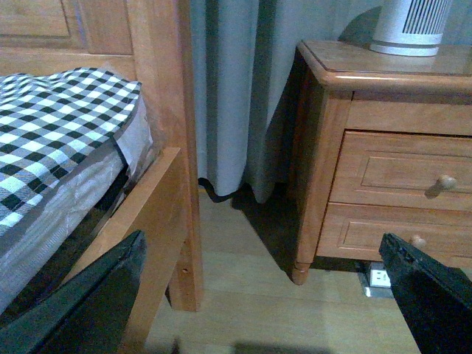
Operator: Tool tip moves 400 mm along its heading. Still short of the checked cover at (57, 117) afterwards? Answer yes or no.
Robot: No
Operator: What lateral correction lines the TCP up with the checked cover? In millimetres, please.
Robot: 171 left
